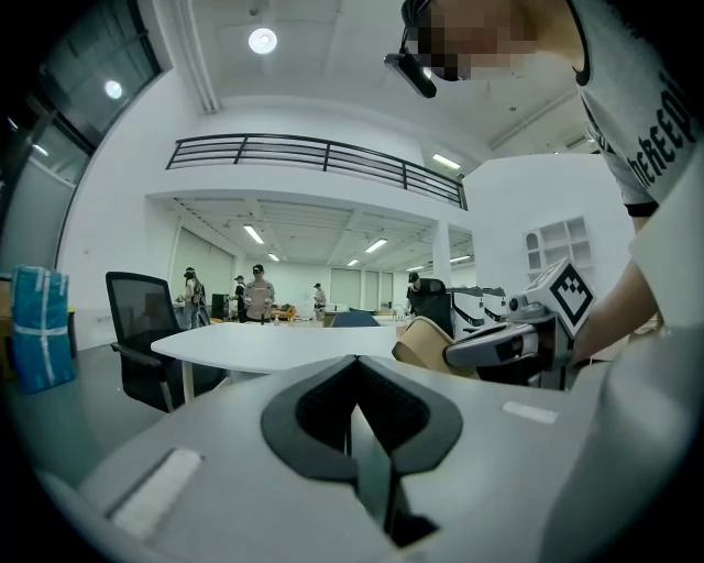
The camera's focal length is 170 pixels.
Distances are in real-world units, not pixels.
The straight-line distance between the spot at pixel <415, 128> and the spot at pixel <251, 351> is 493 cm.
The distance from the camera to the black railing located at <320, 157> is 245 cm.
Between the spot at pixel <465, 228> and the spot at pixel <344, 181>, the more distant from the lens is the spot at pixel <465, 228>.
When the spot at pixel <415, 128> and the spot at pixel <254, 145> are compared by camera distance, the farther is the spot at pixel <415, 128>.
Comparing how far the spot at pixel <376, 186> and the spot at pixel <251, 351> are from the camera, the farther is the spot at pixel <376, 186>.
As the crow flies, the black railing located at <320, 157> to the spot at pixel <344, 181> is 74 cm.
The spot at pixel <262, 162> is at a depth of 220 cm.
